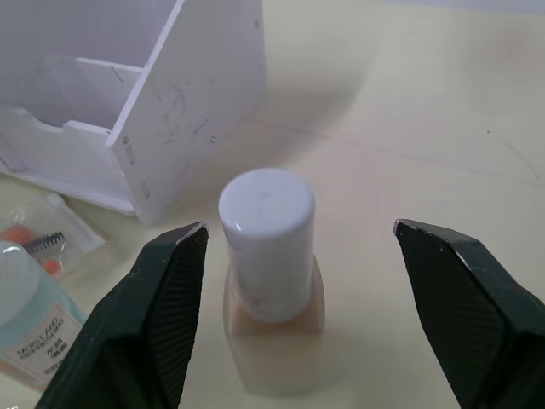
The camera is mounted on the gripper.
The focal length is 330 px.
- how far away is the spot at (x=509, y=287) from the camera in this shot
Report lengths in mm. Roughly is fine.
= 62
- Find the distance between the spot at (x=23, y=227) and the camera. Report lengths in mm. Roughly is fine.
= 214
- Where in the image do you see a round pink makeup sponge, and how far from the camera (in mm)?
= not visible
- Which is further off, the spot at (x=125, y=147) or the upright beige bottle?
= spot at (x=125, y=147)
